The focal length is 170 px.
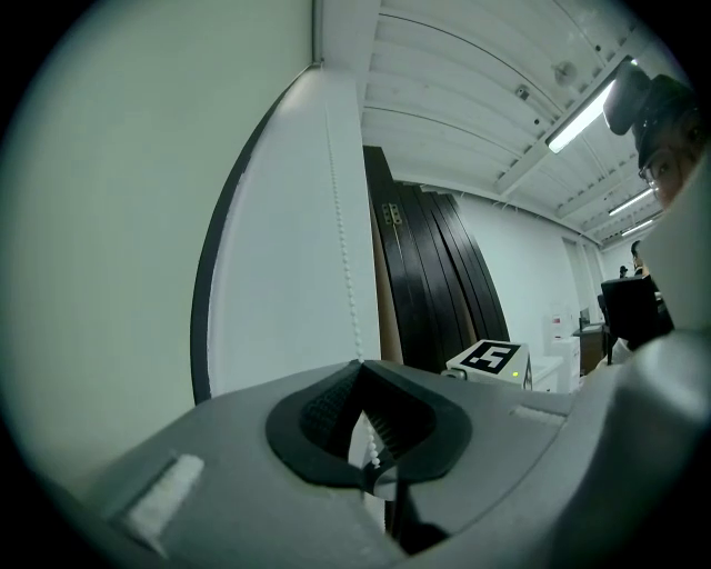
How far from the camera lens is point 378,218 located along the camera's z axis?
1.068ft

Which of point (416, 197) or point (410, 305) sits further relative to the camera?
point (416, 197)

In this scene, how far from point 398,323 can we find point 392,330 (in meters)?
0.018

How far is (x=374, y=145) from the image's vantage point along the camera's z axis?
1.354 metres

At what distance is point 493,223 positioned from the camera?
1734 mm

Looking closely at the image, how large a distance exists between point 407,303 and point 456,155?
2021mm

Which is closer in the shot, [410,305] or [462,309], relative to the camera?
[410,305]

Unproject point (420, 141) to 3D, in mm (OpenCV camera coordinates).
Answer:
(618, -1354, 1288)

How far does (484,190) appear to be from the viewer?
165.3cm

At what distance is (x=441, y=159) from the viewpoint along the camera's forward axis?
1.468 meters

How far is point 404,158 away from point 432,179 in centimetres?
39.5

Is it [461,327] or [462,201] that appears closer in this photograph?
[461,327]

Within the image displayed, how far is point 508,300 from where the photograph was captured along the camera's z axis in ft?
4.819

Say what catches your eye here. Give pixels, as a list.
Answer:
- thin white beaded pull chain (347, 269)

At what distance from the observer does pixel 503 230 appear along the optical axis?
1725mm

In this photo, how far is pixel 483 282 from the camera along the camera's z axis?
0.447 m

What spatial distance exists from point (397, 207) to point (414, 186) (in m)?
0.278

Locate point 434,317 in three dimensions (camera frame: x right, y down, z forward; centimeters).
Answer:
(19.9, 9.3, 39.8)
